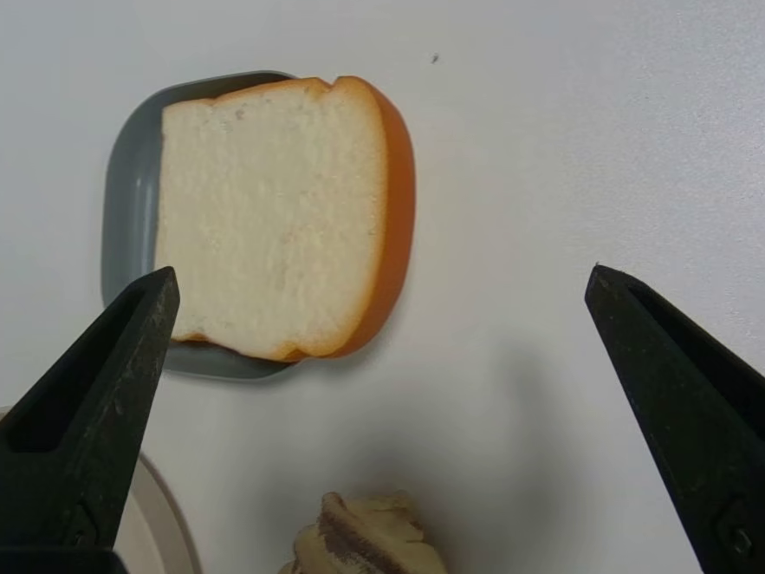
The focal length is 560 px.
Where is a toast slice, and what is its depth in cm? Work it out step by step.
Location: (273, 211)
Endpoints: (284, 81), (284, 362)
Size in pixels = 362 - 81 = 281 px
Physical size ≈ 10.7 cm
Depth = focal length · physical size / size in pixels = 560 · 10.7 / 281 = 21.3 cm
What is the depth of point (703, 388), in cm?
8.3
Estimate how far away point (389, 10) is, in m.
0.24
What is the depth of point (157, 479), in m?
0.29
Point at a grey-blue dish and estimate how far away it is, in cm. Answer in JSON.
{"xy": [130, 198], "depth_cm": 28.4}
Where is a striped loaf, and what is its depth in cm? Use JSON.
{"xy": [364, 545], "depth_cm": 20.1}
